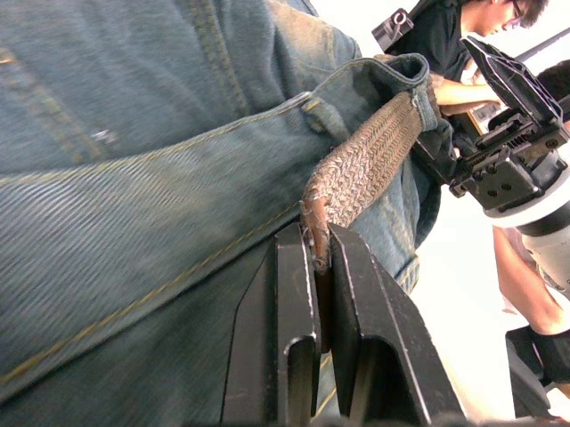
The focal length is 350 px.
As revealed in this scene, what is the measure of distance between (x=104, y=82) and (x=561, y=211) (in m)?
0.260

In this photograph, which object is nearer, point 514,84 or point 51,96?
point 51,96

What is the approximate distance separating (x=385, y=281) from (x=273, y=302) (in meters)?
0.023

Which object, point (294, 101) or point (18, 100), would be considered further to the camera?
point (294, 101)

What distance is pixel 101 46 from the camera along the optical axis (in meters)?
0.119

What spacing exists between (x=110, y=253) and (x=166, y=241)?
0.017m

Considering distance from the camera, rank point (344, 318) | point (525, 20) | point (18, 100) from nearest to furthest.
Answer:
point (344, 318)
point (18, 100)
point (525, 20)

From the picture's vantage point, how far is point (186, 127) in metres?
0.129

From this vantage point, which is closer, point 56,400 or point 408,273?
point 56,400

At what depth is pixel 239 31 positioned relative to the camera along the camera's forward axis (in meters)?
0.181

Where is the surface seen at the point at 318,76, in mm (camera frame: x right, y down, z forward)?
(24, -94, 240)

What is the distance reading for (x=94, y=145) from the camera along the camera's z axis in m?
0.102

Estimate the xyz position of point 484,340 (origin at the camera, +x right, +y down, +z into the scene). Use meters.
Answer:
(0.176, 0.112, 0.301)

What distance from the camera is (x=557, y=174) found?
0.696ft

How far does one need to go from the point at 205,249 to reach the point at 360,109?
128 mm

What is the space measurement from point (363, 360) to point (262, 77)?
0.499ft

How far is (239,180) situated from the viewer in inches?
5.23

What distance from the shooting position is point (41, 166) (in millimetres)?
90

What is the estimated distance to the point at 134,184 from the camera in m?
0.105

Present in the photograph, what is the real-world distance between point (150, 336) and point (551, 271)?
0.272m

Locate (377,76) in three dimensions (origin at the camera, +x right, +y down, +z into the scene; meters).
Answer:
(0.054, -0.078, 0.198)

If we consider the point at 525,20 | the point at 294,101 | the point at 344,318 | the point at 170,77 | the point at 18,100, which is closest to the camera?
the point at 344,318

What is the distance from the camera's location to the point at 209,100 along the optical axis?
0.144 m
